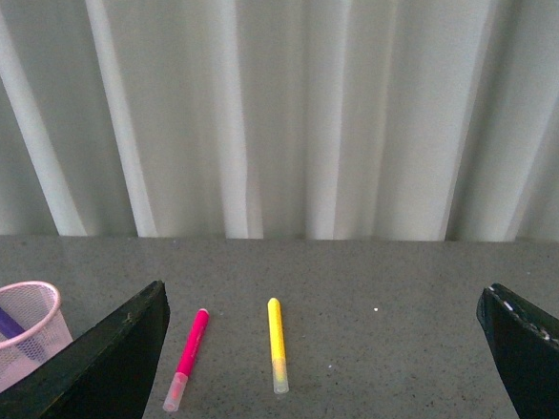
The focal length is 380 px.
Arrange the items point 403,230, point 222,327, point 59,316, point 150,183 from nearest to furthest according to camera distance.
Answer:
1. point 59,316
2. point 222,327
3. point 150,183
4. point 403,230

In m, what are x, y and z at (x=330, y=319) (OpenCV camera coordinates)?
(0.065, 0.140, 0.483)

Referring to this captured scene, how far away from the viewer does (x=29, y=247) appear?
0.636m

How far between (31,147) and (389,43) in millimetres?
543

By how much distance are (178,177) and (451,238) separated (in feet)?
1.616

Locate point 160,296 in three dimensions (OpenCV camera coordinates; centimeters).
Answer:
(-3.0, 2.2, 9.7)

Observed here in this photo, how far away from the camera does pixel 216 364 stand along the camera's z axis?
0.427m

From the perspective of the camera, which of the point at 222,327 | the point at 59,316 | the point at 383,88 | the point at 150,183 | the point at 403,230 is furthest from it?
the point at 403,230

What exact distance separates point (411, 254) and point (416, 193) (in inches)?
3.92

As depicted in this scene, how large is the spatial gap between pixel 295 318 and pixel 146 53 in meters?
0.404

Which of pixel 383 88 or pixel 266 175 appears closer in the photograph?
pixel 383 88

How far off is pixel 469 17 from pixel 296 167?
0.312 metres

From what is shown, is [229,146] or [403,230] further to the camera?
[403,230]

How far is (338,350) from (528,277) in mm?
327

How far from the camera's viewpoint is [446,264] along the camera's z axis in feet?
1.898

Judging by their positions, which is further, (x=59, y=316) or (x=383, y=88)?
(x=383, y=88)

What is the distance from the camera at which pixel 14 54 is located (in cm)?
49.7

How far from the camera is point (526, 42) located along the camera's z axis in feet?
1.621

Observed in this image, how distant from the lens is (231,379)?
1.343 feet

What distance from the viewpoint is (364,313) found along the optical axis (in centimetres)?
49.1

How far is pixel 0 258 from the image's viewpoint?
0.611 meters

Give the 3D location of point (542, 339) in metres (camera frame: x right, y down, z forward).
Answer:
(0.053, 0.026, 0.076)

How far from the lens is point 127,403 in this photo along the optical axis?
8.2 centimetres
